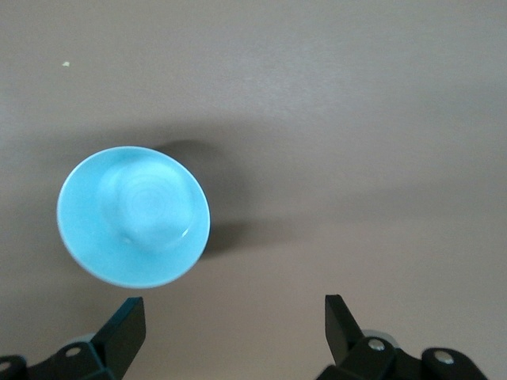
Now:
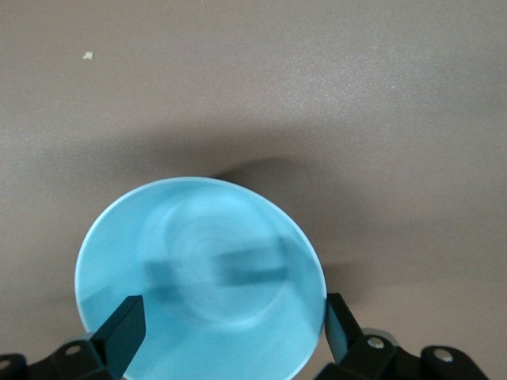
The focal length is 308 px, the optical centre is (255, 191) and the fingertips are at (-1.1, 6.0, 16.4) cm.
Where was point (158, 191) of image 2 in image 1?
[111, 156]
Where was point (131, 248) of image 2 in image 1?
[93, 196]
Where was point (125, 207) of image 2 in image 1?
[88, 167]
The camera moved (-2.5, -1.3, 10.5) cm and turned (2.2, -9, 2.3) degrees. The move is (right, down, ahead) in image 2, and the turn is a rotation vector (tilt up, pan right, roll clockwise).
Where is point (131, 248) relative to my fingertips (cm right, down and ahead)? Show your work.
Same point in image 1: (93, 196)
Lens distortion: small
Corrected for the turn = (93, 196) rotated by (-2.2, 9, -2.3) degrees = (151, 212)
Disparity in y = 212 - 248 = -36 px
Pixels from centre = 212 - 191 = 21 px
Depth = (focal length × move down - pixels from centre × move ahead) / disparity = (308 × (-1.3) - 21 × 10.5) / (-36) = (-400.4 - 220.5) / (-36) = -620.9 / (-36) = 17.2 cm
Right of the camera = (x - centre x) × depth / focal length = (131 - 255) × 17.2 / 308 = -6.9 cm
Down from the camera = (y - centre y) × depth / focal length = (248 - 191) × 17.2 / 308 = 3.2 cm
Offset = (right, down, depth) - fingertips = (-6.9, 3.2, 17.2) - (-1.1, 6.0, 16.4) = (-5.8, -2.8, 0.8) cm
Is that point where the fingertips would close? no
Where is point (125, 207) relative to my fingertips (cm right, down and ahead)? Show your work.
Same point in image 1: (88, 167)
Lens distortion: small
Corrected for the turn = (88, 167) rotated by (-2.2, 9, -2.3) degrees = (146, 185)
Disparity in y = 185 - 207 = -22 px
Pixels from centre = 185 - 191 = -6 px
Depth = (focal length × move down - pixels from centre × move ahead) / disparity = (308 × (-1.3) - (-6) × 10.5) / (-22) = (-400.4 - (-63)) / (-22) = -337.4 / (-22) = 15.3 cm
Right of the camera = (x - centre x) × depth / focal length = (125 - 255) × 15.3 / 308 = -6.5 cm
Down from the camera = (y - centre y) × depth / focal length = (207 - 191) × 15.3 / 308 = 0.8 cm
Offset = (right, down, depth) - fingertips = (-6.5, 0.8, 15.3) - (-1.1, 6.0, 16.4) = (-5.4, -5.2, -1.1) cm
Is that point where the fingertips would close? no
